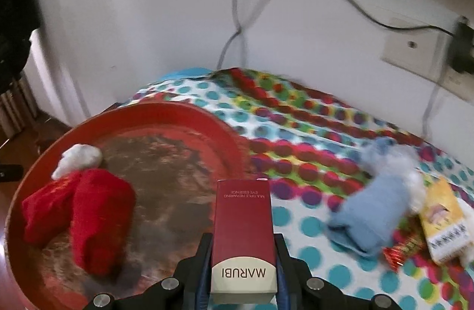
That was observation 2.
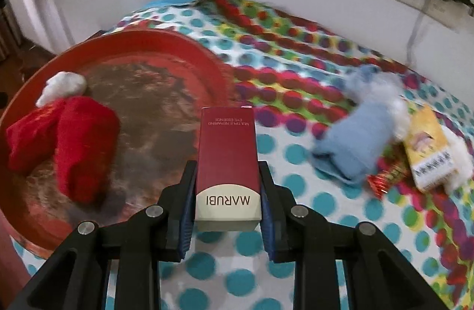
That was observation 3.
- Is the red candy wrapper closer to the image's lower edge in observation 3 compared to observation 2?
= no
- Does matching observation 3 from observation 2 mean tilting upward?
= no
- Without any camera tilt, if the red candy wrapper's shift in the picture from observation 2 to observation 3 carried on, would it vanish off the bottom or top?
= top
